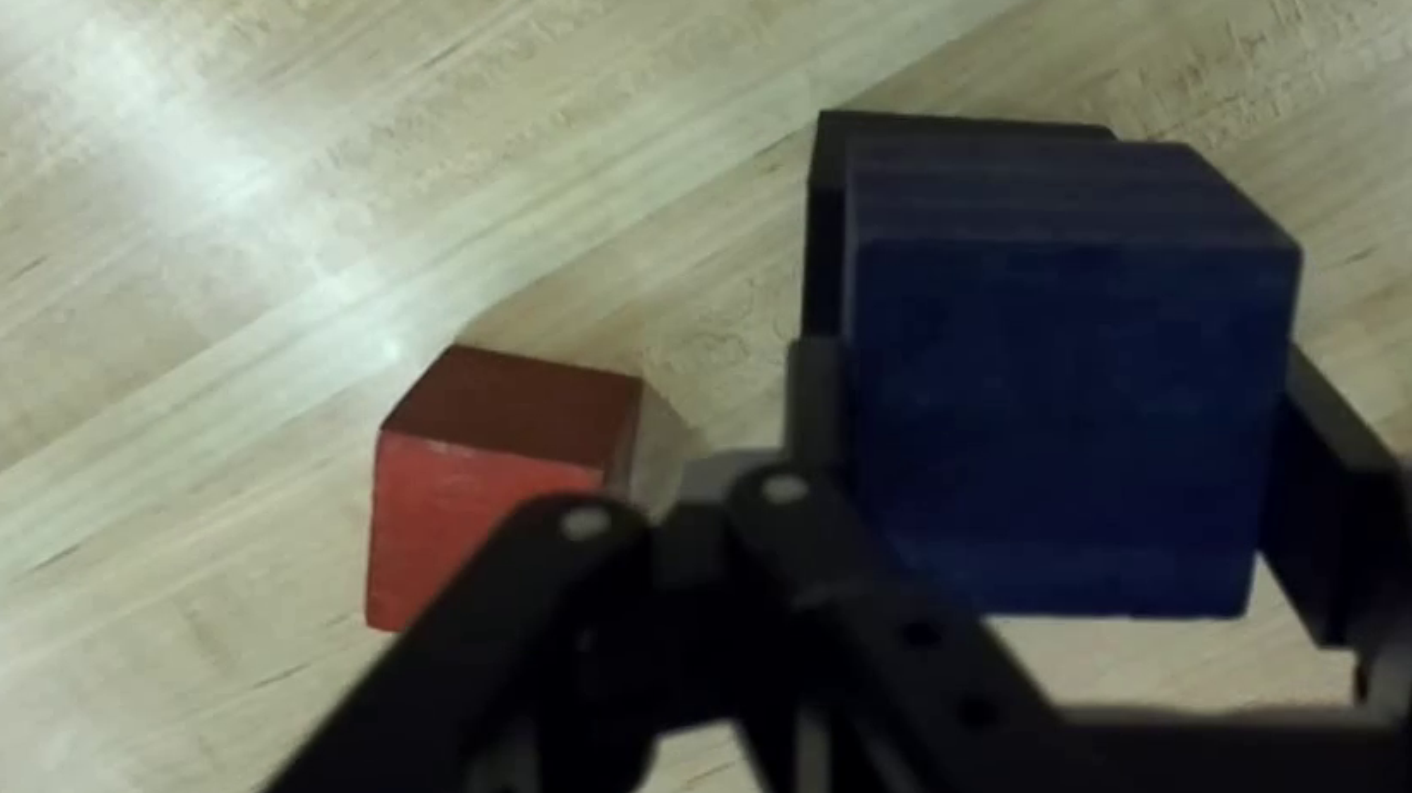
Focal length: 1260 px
Q: Would the dark blue cube near (1072, 273) take up more of the picture if it were relocated to the red block near (509, 428)'s position?
A: no
Q: Of the red block near (509, 428) and the dark blue cube near (1072, 273), how many sit further left in the photo than the dark blue cube near (1072, 273): none or one?
A: one
Q: Which direction, left or right, is a sideways-moving arm going if it passes over the red block near (509, 428) before the dark blue cube near (1072, 273)?
A: right
